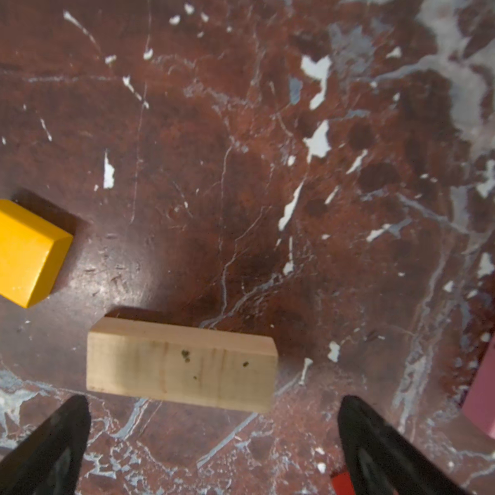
(1) vertically in the picture, does the yellow cube located at (13, 253) go down or up to reach the tan plank located at (159, 361)?
Solution: down
(2) Direction check: does moving the tan plank located at (159, 361) to the yellow cube located at (13, 253) mean going left or right in the image?
Solution: left
